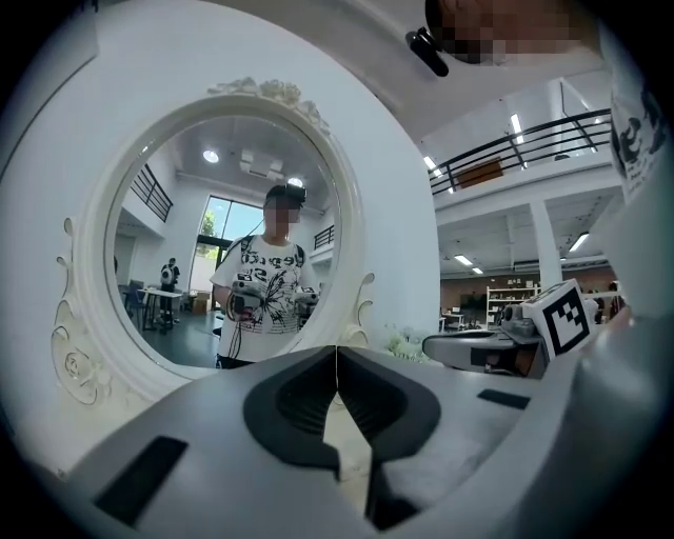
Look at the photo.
Say the depth of the spot at (394, 263). I need it in inches. Reply in plain English. Depth: 18.5 inches.
What is the depth value of the spot at (350, 399)? I need it in inches. Reply in plain English. About 3.4 inches.
How distant is the spot at (330, 137) from the spot at (427, 318)? I need it in inches. Reply in plain English. Somewhere around 28.7 inches.
What is the depth value of the spot at (364, 240)? I need it in inches. Reply in plain English. I'd estimate 14.1 inches.
Depth check: which is nearer the camera, the spot at (427, 318) or the spot at (360, 400)? Reply in plain English. The spot at (360, 400) sits closer.
How far does the camera sit from the spot at (335, 257)? I need it in inches. Reply in plain English. Roughly 13.1 inches.
depth of the spot at (330, 137)
I need it in inches. Reply in plain English. Depth: 12.7 inches.
